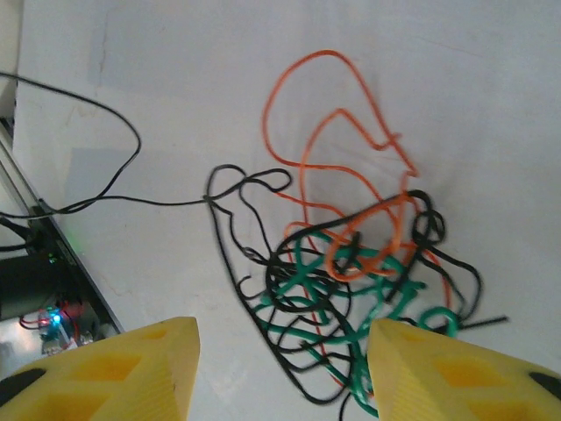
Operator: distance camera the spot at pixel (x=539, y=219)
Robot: Approx. 11.7 centimetres
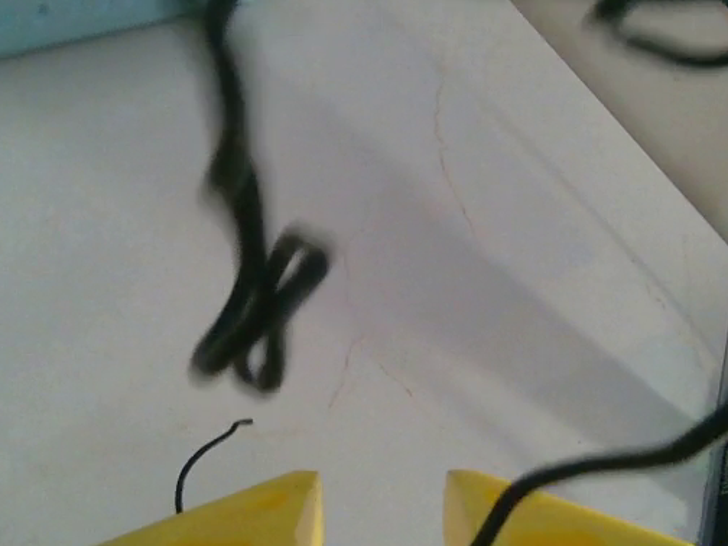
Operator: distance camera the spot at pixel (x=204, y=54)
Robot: Approx. 30.5 centimetres
